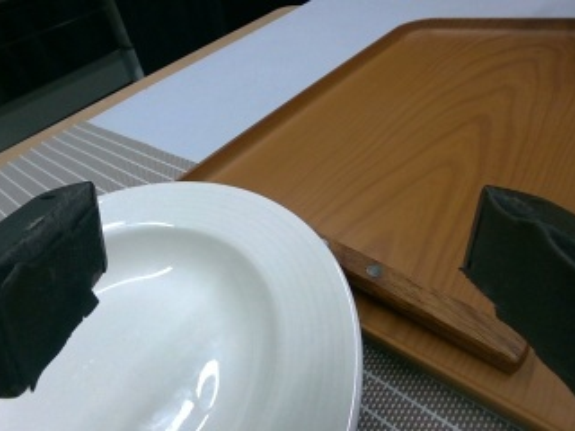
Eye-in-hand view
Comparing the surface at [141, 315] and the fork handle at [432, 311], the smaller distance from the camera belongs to the fork handle at [432, 311].
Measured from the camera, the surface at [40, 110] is 157.8cm away.
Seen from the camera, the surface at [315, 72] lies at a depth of 41.2cm.
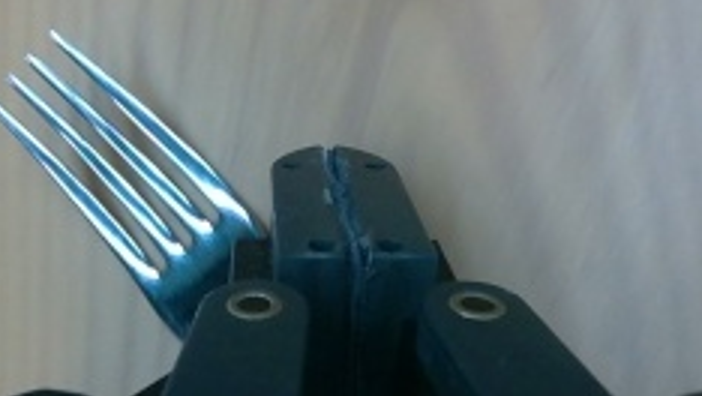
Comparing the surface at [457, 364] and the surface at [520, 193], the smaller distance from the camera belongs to the surface at [457, 364].
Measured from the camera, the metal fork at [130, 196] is 11.9cm away.
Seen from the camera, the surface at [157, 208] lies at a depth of 11.3cm.
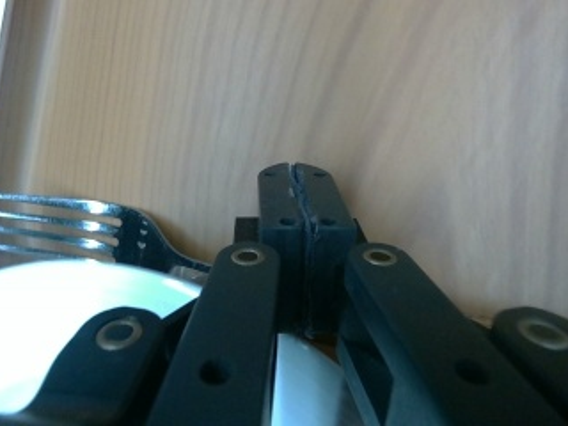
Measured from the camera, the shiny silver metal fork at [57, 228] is 13.1cm away.
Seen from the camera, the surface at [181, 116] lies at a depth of 12.2cm.
